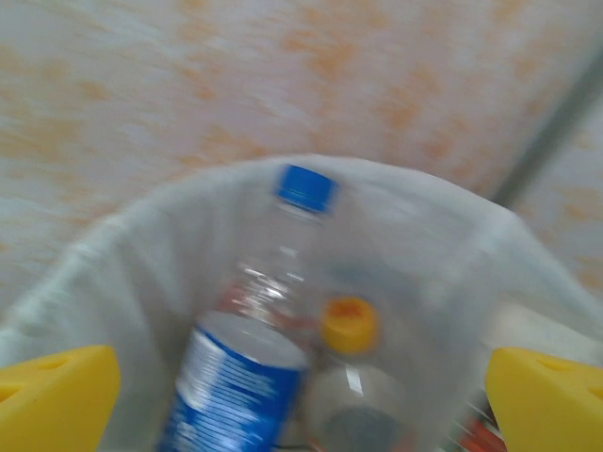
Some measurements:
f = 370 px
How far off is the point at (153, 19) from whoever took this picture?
13.8 cm
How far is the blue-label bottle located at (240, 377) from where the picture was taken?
18.0 cm
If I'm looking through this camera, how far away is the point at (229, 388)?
18.0 cm
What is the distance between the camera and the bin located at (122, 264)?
20.1 cm
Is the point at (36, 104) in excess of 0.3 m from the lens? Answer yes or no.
no
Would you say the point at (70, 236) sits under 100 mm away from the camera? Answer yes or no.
no
